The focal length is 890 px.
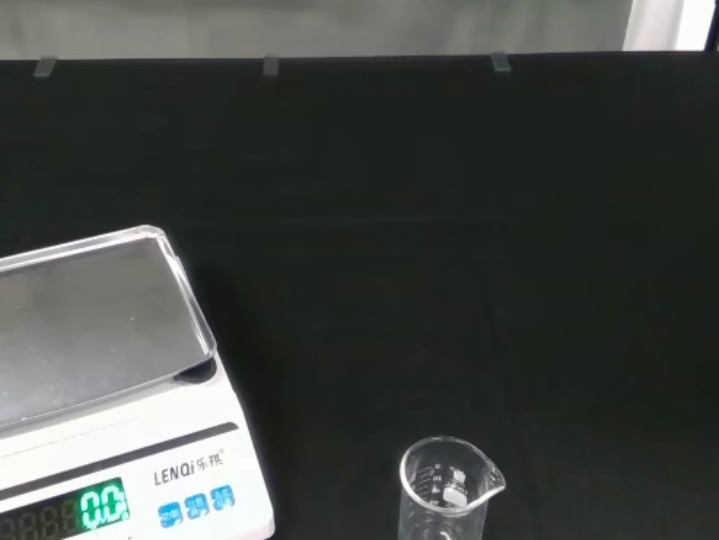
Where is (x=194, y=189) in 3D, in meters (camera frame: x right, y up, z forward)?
(-0.155, 0.076, 0.834)

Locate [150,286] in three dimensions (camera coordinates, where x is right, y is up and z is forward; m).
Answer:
(-0.147, -0.012, 0.623)

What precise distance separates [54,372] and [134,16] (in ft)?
2.847

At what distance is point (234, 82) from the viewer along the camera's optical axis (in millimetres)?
985

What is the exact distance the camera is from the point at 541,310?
2.370 ft

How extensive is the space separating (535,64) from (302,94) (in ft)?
0.898

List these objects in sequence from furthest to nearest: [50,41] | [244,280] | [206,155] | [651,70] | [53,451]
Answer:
[50,41], [651,70], [206,155], [244,280], [53,451]

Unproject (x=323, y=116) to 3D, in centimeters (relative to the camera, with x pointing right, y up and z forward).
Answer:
(-3.8, 16.3, 93.7)

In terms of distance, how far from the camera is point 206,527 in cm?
53.3

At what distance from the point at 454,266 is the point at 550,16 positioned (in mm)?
734

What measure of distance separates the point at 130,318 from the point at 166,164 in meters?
0.299

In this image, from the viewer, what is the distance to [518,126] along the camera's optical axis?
93.2 centimetres

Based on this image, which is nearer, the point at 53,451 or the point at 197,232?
the point at 53,451

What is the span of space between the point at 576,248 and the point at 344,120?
0.948 feet

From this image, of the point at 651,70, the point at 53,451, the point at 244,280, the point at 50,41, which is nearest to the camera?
the point at 53,451

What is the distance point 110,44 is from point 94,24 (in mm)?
38

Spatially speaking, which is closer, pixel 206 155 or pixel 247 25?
pixel 206 155

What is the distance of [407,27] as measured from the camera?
1.344 metres

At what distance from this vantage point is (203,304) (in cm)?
71.6

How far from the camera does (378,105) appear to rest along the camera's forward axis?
0.955 m

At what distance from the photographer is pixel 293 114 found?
938 mm

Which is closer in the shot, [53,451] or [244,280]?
[53,451]

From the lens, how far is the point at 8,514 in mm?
515
